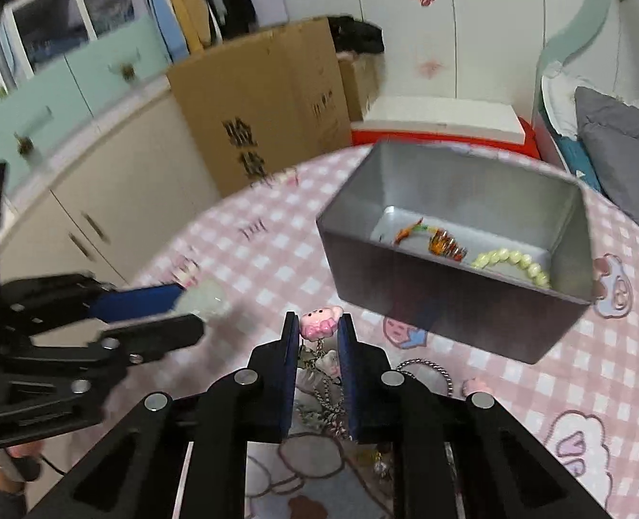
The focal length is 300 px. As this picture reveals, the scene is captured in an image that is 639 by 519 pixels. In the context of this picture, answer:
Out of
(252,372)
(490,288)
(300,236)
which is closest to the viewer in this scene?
(252,372)

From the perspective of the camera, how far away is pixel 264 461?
133 millimetres

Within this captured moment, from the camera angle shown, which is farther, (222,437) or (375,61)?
(375,61)

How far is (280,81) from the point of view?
0.619 meters

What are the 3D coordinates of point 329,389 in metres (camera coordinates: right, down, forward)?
(0.006, 0.073, 0.156)

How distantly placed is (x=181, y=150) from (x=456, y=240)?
948mm

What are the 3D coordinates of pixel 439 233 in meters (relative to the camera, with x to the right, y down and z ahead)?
(0.083, -0.017, 0.194)

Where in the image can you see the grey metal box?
[437, 301]

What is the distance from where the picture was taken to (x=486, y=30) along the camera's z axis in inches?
30.27

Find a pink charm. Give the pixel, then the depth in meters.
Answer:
(320, 326), 0.128 meters

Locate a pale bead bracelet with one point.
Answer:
(513,265)

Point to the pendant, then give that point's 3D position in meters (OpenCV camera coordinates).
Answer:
(210,296), at (-0.059, 0.020, 0.151)

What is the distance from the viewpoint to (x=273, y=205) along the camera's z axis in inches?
10.67

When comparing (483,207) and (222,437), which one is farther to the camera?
(483,207)

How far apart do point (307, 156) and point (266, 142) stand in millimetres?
129

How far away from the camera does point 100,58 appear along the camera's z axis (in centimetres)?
55.7

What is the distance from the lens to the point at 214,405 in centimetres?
6.6

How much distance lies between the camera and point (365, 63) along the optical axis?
0.956 meters

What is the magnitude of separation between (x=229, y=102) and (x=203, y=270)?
0.673m

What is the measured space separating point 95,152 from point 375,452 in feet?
2.917

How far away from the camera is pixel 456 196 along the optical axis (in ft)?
0.625
